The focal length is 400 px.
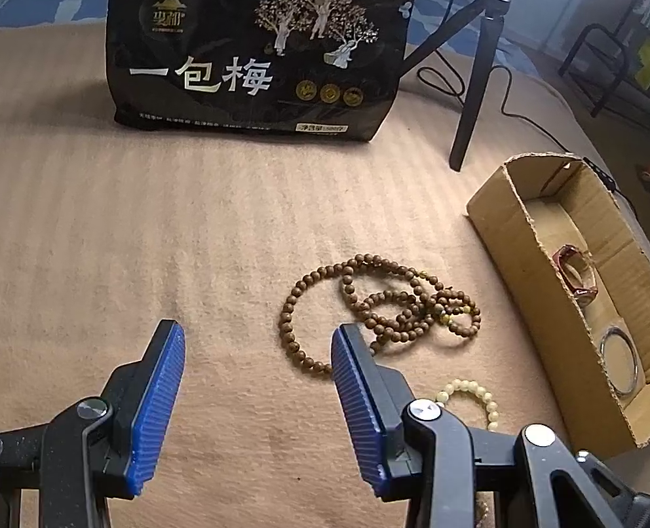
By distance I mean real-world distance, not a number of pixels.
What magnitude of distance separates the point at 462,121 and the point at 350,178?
144mm

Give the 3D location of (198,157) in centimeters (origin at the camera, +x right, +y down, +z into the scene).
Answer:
(-9.8, -8.3, 29.6)

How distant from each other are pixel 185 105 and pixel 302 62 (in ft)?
0.33

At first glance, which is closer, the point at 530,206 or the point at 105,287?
the point at 105,287

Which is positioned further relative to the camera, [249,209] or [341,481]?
[249,209]

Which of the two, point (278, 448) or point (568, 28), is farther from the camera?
point (568, 28)

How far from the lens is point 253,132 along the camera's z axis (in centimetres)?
32.7

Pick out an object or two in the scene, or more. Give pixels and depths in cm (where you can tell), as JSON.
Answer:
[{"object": "reddish bangle", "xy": [578, 271]}, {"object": "cardboard box", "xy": [503, 216], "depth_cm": 30.4}, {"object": "metal ring", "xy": [620, 360]}, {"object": "tripod", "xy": [477, 78], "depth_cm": 34.2}, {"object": "black snack bag", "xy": [253, 46], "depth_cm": 27.0}]

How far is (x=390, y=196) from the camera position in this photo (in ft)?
1.10

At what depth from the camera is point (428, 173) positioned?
0.37 m

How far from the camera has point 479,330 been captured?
0.29 m

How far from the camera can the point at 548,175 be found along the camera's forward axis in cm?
36.8

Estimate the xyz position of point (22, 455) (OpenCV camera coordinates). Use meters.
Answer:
(-0.056, 0.040, 0.056)

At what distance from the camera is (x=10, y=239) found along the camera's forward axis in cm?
21.1

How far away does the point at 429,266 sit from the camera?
0.31 metres

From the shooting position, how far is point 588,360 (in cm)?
23.9

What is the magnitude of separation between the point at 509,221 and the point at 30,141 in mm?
392

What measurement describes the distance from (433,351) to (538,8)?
7.046ft
